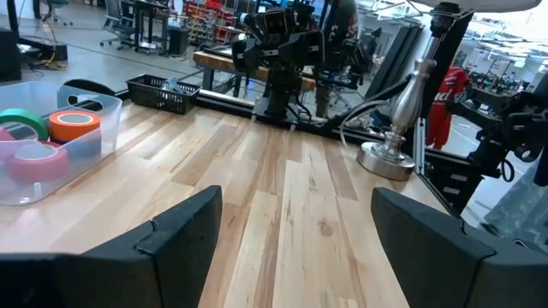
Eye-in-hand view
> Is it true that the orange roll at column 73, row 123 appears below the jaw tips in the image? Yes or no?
No
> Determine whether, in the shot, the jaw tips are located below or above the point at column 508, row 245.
Above
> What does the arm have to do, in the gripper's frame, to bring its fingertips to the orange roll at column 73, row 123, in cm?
left by 30.2; down by 3.4; forward by 28.8
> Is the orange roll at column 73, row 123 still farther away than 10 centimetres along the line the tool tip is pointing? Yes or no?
Yes
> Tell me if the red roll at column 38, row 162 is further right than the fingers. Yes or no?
No
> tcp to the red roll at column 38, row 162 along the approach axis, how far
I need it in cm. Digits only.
18.5
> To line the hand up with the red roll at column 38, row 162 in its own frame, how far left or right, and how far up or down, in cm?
left by 27.3; down by 5.4
